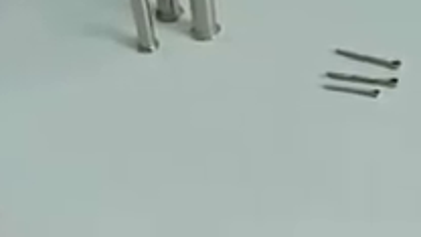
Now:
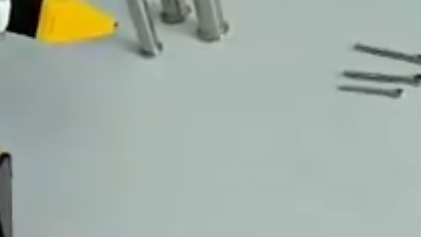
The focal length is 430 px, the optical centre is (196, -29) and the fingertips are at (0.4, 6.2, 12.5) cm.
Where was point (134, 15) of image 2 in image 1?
[136, 13]
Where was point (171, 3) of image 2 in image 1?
[165, 2]
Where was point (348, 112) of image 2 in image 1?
[331, 112]
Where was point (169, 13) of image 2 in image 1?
[163, 11]
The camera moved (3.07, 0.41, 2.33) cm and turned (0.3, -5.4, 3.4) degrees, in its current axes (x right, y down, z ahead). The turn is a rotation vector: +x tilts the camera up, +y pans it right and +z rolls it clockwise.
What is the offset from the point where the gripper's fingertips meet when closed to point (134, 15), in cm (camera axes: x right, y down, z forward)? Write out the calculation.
Same point in image 1: (136, 13)
Lens distortion: small
Without the rotation = (136, 13) rotated by (-0.3, 5.4, -3.4) degrees = (179, 17)
Shift in x = 179 - 134 = 45 px
Pixels from centre = 179 - 196 = -17 px
Depth = (focal length * move right - pixels from centre * move ahead) / shift = (430 * 3.07 - (-17) * 2.33) / 45 = (1320.1 - (-39.61)) / 45 = 1359.71 / 45 = 30.2 cm
Right of the camera = (x - centre x) * depth / focal length = (134 - 196) * 30.2 / 430 = -4.4 cm
Down from the camera = (y - centre y) * depth / focal length = (15 - (-29)) * 30.2 / 430 = 3.1 cm
From the fingertips = (right, down, depth) - fingertips = (-4.4, 3.1, 30.2) - (0.4, 6.2, 12.5) = (-4.8, -3.1, 17.7) cm
Between the fingers? no
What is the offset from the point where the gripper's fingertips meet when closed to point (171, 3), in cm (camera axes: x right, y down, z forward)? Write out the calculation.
Same point in image 1: (165, 2)
Lens distortion: small
Without the rotation = (165, 2) rotated by (-0.3, 5.4, -3.4) degrees = (208, 5)
Shift in x = 208 - 171 = 37 px
Pixels from centre = 208 - 196 = 12 px
Depth = (focal length * move right - pixels from centre * move ahead) / shift = (430 * 3.07 - 12 * 2.33) / 37 = (1320.1 - 27.96) / 37 = 1292.14 / 37 = 34.9 cm
Right of the camera = (x - centre x) * depth / focal length = (171 - 196) * 34.9 / 430 = -2.0 cm
Down from the camera = (y - centre y) * depth / focal length = (3 - (-29)) * 34.9 / 430 = 2.6 cm
From the fingertips = (right, down, depth) - fingertips = (-2.0, 2.6, 34.9) - (0.4, 6.2, 12.5) = (-2.4, -3.6, 22.4) cm
Between the fingers? no
